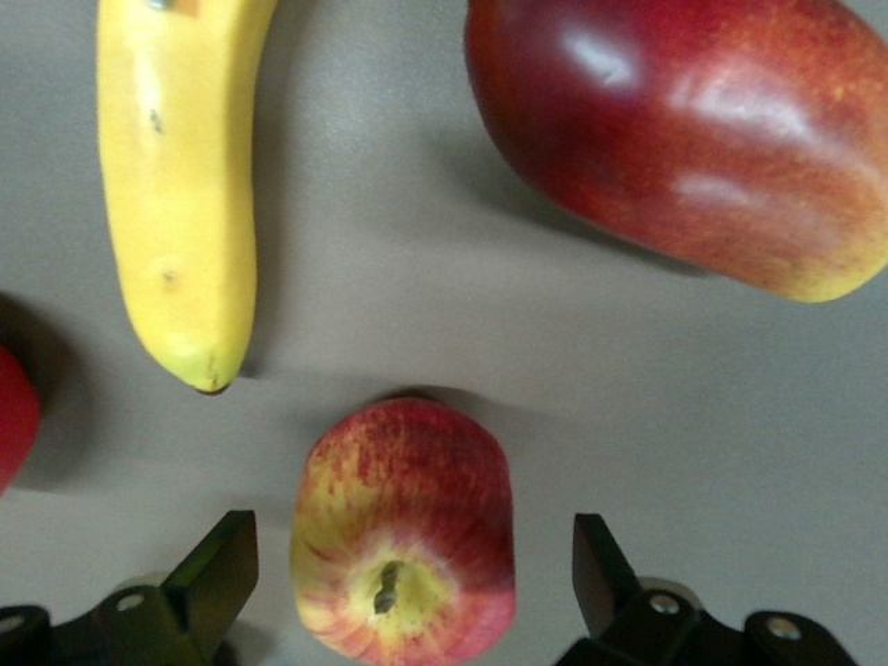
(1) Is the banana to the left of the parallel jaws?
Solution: Yes
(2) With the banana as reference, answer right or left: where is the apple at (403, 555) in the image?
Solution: Right
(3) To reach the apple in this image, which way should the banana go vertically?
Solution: Down
